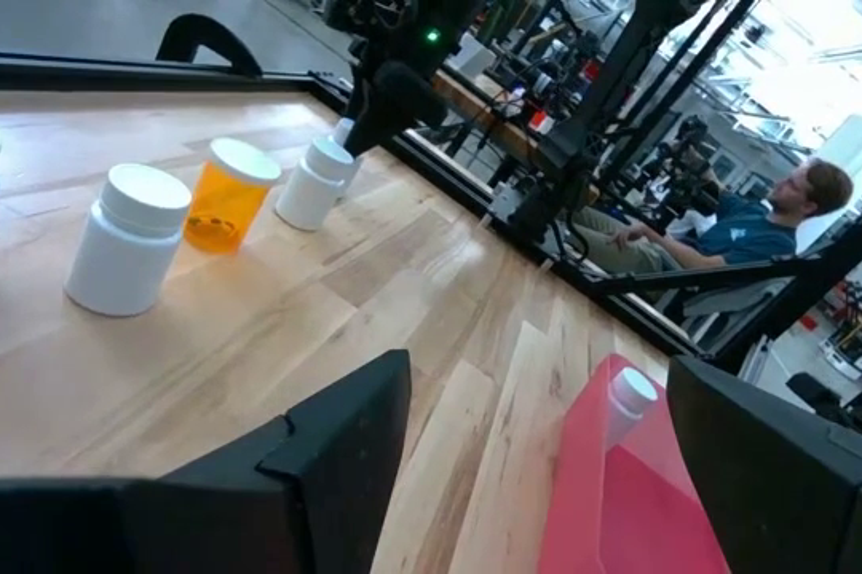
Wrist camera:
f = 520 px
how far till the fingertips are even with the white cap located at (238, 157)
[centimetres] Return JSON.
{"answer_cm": 24.1}

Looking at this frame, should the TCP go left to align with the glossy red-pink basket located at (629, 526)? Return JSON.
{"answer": false}

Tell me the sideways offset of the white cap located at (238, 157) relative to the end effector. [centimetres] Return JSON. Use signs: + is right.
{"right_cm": -17.8}

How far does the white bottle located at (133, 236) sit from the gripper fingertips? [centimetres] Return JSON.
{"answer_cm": 23.0}

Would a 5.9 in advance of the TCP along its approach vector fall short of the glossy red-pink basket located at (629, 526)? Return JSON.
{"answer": true}

